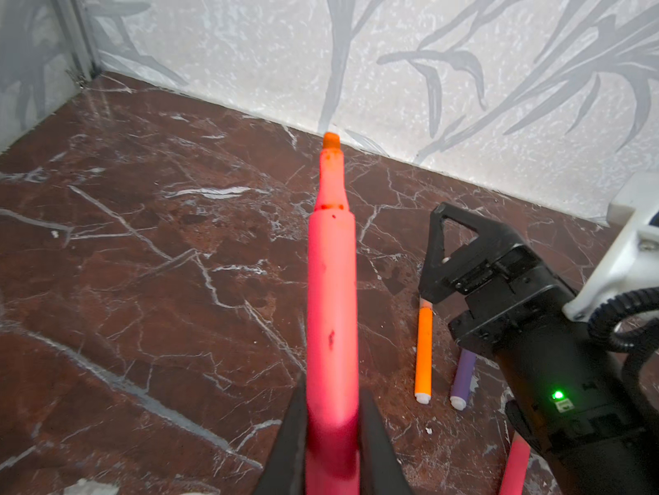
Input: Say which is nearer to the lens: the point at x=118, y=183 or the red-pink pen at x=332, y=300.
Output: The red-pink pen at x=332, y=300.
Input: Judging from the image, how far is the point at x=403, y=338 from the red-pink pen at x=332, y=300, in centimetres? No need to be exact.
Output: 26 cm.
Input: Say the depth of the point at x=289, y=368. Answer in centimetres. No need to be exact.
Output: 26 cm.
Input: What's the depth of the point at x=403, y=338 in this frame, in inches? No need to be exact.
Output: 12 in.
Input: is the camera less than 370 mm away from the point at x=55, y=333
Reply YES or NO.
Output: YES.
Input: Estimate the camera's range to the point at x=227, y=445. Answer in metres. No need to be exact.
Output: 0.22 m.
